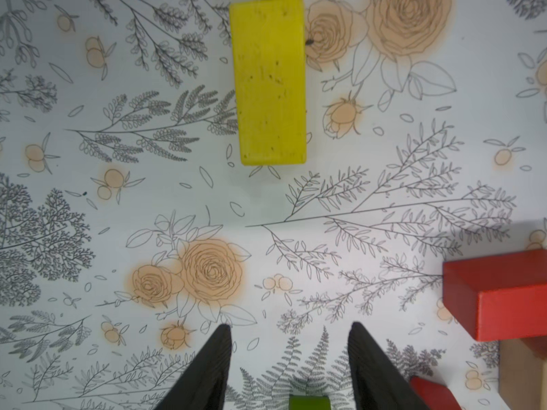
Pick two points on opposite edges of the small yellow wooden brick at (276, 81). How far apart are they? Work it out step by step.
Actual size ≈ 2.9 cm
Opposite edges: (234, 83), (305, 81)
Size in the image = √((305 − 234)² + (83 − 81)²) = 71 px
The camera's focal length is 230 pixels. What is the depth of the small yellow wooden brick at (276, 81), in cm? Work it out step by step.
Distance = focal length × actual size ÷ size in the image = 230 × 2.9 ÷ 71 = 9.4 cm
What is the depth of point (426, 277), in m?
0.144
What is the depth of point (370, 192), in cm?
13.3
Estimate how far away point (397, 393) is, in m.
0.062
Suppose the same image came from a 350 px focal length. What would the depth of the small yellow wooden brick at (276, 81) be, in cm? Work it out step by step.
Distance = focal length × actual size ÷ size in the image = 350 × 2.9 ÷ 71 = 14.3 cm
